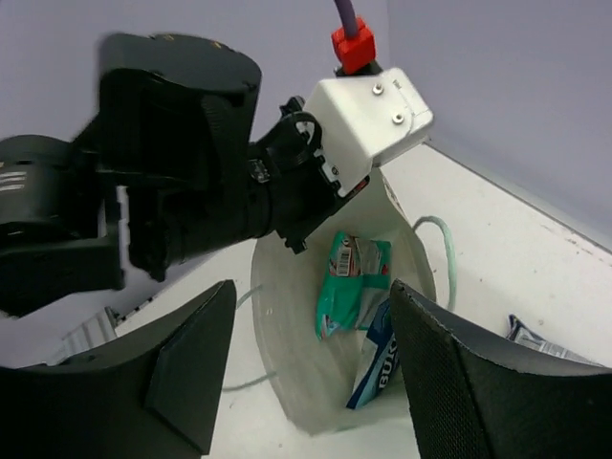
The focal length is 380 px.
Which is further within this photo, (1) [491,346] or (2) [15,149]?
(2) [15,149]

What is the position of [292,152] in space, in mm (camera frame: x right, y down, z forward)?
(-14, -54, 246)

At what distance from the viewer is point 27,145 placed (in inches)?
7.14

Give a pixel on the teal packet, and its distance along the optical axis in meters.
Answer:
[349, 288], 0.459 meters

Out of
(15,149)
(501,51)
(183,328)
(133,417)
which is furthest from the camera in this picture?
(501,51)

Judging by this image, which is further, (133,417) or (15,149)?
(15,149)

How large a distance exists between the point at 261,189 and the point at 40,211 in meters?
0.112

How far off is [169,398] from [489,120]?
0.710 m

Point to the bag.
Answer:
(286, 363)

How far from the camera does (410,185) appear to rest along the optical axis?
726 mm

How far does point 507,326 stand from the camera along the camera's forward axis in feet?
1.769

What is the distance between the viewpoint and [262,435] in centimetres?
52.9

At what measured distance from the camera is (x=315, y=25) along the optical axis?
24.64 inches

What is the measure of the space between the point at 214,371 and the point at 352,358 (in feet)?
1.217

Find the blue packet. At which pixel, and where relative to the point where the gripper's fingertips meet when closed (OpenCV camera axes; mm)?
(378, 359), offset (69, 112, 247)

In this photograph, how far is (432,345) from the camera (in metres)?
0.094

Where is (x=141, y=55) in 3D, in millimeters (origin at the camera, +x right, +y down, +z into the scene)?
(-65, -68, 140)

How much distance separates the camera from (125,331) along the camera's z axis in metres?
0.686

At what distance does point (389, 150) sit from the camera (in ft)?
0.678

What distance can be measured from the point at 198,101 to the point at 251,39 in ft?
1.631
